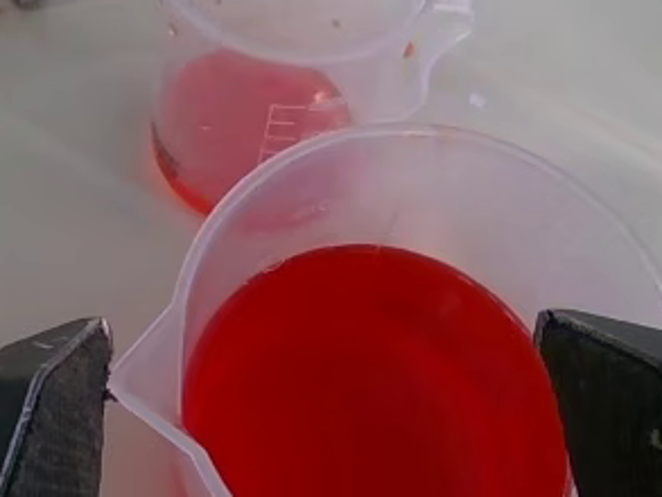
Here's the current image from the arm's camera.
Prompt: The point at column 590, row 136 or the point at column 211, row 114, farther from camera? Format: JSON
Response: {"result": "point at column 590, row 136"}

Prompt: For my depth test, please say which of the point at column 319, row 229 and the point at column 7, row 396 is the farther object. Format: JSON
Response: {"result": "point at column 319, row 229"}

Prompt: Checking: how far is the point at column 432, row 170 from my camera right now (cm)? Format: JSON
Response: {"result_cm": 18.6}

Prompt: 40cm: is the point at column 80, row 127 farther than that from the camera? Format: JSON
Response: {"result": false}

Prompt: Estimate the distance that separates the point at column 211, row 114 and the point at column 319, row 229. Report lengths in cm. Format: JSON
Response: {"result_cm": 6.5}

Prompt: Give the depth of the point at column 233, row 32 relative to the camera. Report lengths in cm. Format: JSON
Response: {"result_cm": 21.7}

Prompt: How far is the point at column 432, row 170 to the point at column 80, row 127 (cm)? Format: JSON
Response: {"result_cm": 13.7}

